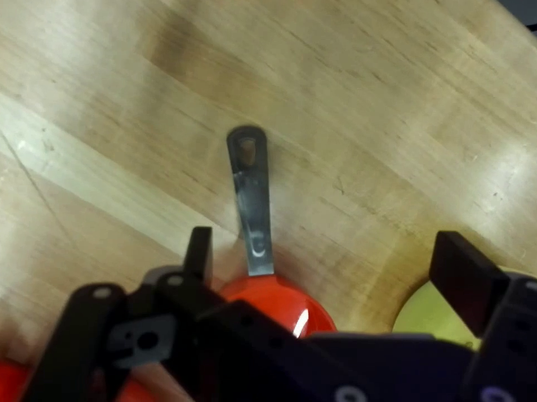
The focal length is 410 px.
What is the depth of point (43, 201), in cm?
21.3
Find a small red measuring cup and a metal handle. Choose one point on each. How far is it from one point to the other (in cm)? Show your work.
Small red measuring cup: pixel (263, 289), depth ≈ 20.3 cm
Metal handle: pixel (245, 138), depth ≈ 21.2 cm
Difference across the image ≈ 7.7 cm
Depth difference = 21.2 - 20.3 = 0.9 cm
Distance = sqrt(difference across the image^2 + depth difference^2) = sqrt(7.7^2 + 0.9^2) = 7.8 cm
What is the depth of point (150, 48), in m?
0.200
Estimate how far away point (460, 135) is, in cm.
22.7
